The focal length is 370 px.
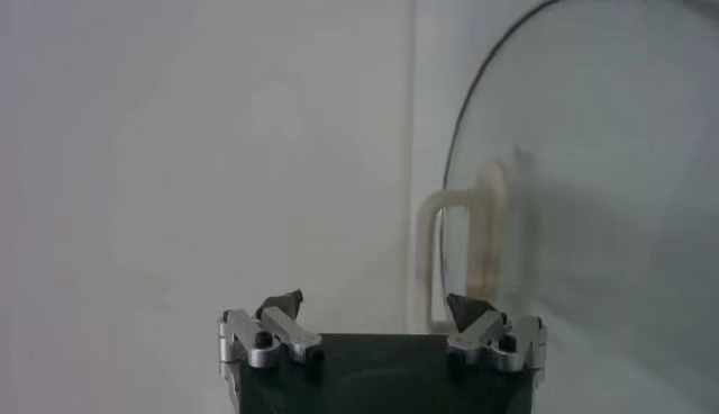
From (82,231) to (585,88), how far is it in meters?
0.546

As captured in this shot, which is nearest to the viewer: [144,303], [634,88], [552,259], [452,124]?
[634,88]

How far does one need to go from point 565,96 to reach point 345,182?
0.324 meters

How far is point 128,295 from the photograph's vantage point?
0.485m

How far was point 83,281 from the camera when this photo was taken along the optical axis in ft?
1.555

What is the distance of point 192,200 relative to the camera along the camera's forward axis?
466 millimetres

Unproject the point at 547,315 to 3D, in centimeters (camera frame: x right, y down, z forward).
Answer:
(9.9, 5.7, 19.5)

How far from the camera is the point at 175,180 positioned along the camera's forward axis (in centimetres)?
45.8

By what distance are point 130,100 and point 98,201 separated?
0.132 metres

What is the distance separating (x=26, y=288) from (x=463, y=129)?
22.06 inches

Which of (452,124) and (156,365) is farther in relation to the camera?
(156,365)

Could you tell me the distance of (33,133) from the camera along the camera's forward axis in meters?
0.425

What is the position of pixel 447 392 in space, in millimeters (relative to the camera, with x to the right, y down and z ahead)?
(31, 65, 130)

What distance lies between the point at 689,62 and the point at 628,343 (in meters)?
0.105

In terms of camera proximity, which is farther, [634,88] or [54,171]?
[54,171]

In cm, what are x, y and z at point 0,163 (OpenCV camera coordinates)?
(-42.0, -5.2, 42.6)

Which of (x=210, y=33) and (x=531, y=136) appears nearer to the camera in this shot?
(x=531, y=136)

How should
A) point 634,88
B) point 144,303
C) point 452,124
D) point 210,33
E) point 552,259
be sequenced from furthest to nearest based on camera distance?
1. point 144,303
2. point 210,33
3. point 452,124
4. point 552,259
5. point 634,88

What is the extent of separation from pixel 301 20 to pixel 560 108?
34.5cm

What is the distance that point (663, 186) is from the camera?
130 millimetres

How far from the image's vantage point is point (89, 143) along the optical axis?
1.436ft

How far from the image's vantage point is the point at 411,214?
1.604 feet

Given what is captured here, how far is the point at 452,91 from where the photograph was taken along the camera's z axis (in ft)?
1.086
